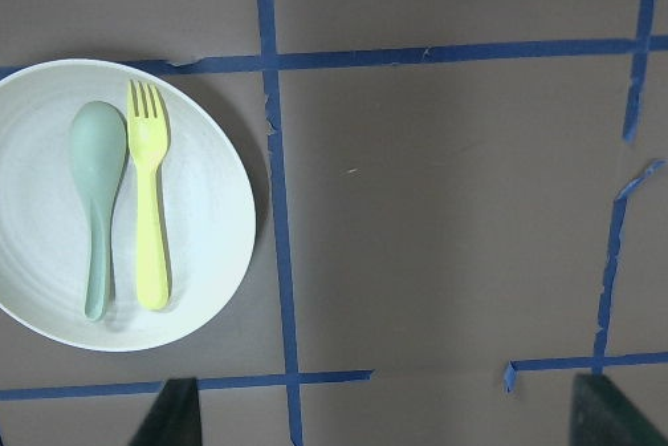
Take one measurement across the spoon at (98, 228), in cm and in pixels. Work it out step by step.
Actual span ≈ 15.0 cm
Edge pixels: (98, 101), (98, 319)
Apparent span = 319 − 101 = 218 px
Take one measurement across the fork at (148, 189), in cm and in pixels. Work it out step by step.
Actual span ≈ 15.4 cm
Edge pixels: (148, 84), (148, 308)
Apparent span = 308 − 84 = 224 px
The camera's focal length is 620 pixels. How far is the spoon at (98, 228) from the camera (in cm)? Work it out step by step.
Distance from the camera = focal length × actual span ÷ apparent span = 620 × 15.0 ÷ 218 = 42.7 cm
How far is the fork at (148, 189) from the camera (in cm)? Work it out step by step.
Distance from the camera = focal length × actual span ÷ apparent span = 620 × 15.4 ÷ 224 = 42.6 cm
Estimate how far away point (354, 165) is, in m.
0.418
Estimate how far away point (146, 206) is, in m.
0.412
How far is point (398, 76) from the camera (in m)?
0.398
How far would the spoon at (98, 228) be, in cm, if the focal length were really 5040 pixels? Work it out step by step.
Distance from the camera = focal length × actual span ÷ apparent span = 5040 × 15.0 ÷ 218 = 346.8 cm
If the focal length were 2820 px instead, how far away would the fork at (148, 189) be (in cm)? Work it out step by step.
Distance from the camera = focal length × actual span ÷ apparent span = 2820 × 15.4 ÷ 224 = 193.9 cm
